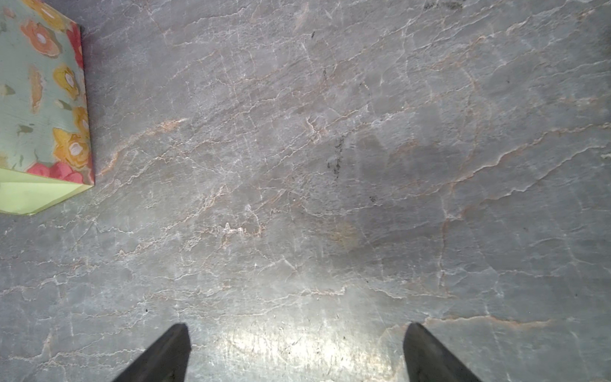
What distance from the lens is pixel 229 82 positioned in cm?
24.2

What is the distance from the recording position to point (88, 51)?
1.003ft

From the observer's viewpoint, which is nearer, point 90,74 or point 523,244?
point 523,244

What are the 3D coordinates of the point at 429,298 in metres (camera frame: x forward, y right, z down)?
(0.175, 0.084, 0.068)

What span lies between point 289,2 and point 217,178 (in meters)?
0.167

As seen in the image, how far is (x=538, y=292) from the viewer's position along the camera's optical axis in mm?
161

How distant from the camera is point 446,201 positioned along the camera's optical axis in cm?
18.0

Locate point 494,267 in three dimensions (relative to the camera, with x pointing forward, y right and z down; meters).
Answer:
(0.168, 0.122, 0.046)

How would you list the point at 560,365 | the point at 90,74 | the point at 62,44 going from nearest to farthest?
the point at 560,365 → the point at 62,44 → the point at 90,74

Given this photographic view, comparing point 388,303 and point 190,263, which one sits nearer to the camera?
point 388,303

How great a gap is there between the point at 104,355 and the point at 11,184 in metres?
0.180

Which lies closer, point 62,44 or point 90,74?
point 62,44

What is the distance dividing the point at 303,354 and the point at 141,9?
0.382 metres

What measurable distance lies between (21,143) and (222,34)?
20.4 cm

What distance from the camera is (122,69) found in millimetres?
286

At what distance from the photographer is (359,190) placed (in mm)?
197

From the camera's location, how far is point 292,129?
0.218 m

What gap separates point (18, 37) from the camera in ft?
0.743

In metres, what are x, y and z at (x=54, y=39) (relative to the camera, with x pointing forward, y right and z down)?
(0.265, -0.274, -0.155)

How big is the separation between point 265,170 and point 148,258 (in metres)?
0.145

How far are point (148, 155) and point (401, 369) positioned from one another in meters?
0.287

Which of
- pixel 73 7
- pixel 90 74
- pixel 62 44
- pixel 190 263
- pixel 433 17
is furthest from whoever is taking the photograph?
pixel 73 7

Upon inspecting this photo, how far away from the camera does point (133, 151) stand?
0.867 feet
